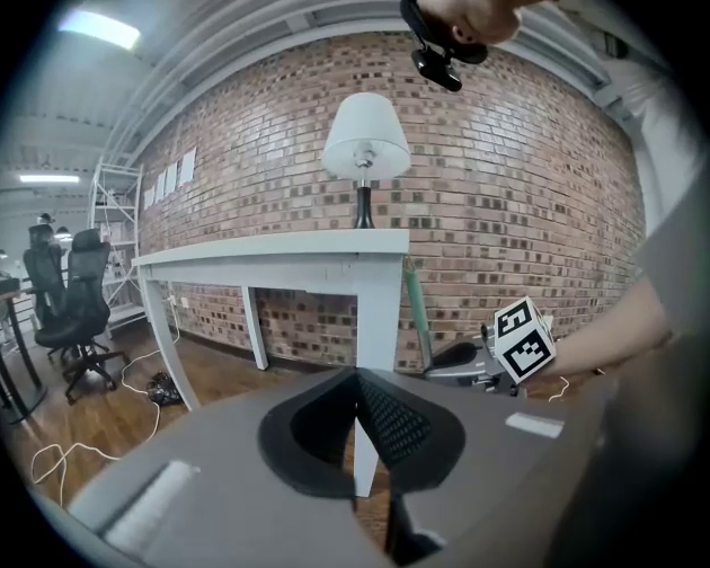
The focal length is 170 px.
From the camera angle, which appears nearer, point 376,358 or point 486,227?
point 376,358

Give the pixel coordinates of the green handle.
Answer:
(416, 313)

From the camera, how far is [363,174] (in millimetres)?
383

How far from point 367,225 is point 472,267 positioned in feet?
2.058

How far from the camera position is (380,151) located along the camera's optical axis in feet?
1.067

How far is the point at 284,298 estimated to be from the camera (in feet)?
2.940

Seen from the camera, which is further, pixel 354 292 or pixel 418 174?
pixel 418 174

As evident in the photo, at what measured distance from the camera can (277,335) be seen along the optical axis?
0.953 meters

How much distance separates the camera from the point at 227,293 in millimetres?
968

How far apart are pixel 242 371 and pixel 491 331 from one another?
1.272 m

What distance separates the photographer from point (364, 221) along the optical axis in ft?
1.279

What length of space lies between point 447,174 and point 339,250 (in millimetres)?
818

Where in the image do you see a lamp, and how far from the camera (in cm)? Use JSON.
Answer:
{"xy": [364, 138], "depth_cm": 26.2}

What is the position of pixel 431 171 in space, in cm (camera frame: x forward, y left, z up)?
(66.8, -35.1, 52.0)

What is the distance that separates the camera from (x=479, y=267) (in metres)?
0.713

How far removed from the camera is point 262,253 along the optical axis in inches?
7.33

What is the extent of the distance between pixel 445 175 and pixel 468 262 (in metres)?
0.422

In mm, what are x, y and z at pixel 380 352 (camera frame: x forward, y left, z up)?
(211, -33, -89)

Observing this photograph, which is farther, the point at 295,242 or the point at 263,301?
the point at 263,301
